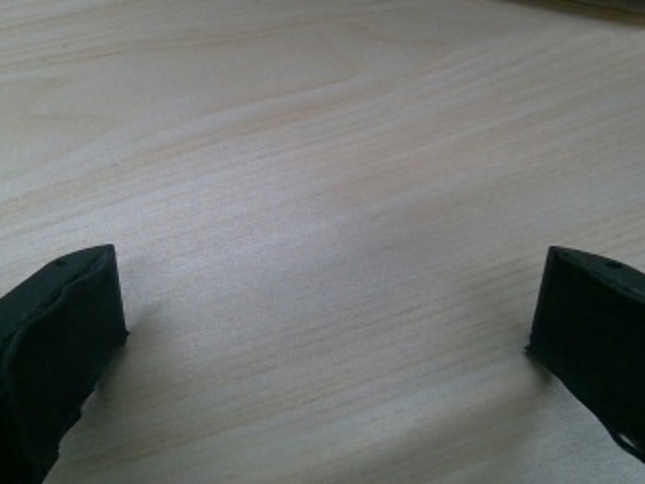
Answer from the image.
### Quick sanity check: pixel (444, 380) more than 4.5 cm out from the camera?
Yes.

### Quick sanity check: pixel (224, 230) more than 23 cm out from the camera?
No.

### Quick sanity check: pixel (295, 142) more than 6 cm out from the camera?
Yes.

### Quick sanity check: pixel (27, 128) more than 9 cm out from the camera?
Yes.

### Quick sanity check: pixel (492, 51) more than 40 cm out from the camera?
No.

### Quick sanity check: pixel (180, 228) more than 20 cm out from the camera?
No.

